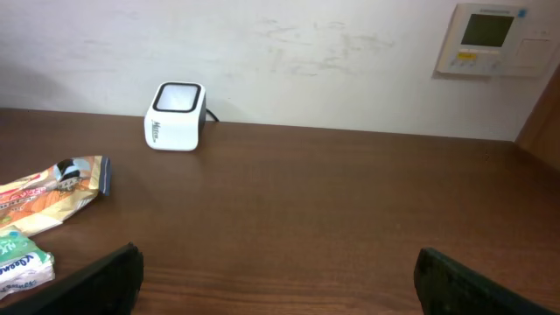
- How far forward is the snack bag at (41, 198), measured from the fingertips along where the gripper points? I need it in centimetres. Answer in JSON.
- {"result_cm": 20.2}
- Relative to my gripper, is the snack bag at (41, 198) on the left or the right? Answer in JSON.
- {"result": "left"}
